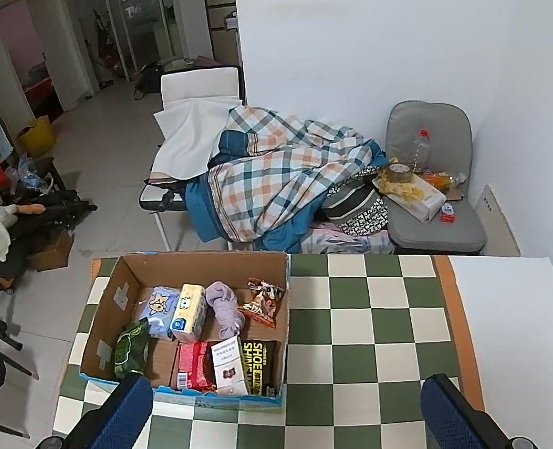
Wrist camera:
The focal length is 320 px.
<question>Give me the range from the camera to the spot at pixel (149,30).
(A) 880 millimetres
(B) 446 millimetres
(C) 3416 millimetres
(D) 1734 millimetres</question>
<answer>C</answer>
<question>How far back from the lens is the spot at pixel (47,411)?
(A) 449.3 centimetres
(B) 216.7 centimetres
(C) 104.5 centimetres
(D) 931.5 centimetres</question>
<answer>C</answer>
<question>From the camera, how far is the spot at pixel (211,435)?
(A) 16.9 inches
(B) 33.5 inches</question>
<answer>A</answer>
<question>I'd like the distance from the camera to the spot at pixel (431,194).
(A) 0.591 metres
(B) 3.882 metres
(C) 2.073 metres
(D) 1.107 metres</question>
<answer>D</answer>
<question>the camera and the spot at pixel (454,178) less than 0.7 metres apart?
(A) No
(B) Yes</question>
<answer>A</answer>
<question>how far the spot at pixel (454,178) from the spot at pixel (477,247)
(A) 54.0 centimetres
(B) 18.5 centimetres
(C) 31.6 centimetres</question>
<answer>C</answer>
